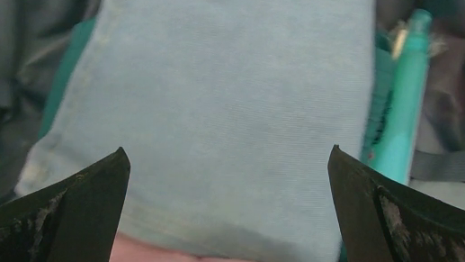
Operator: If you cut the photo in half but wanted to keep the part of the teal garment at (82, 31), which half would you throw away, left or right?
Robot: right
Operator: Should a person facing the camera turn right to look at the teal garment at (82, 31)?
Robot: yes
